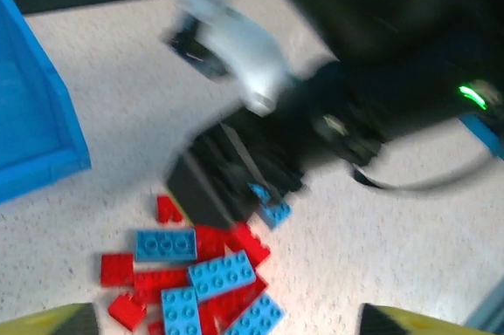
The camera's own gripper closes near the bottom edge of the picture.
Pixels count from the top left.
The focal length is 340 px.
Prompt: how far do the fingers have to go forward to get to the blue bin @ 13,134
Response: 32.4 cm

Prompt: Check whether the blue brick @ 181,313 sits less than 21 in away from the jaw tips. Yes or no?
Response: yes

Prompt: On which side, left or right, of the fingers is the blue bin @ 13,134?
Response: left

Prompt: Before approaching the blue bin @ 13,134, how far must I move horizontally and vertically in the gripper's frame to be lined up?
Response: 26.2 cm left / 4.4 cm down

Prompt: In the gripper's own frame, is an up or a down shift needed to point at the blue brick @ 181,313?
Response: down

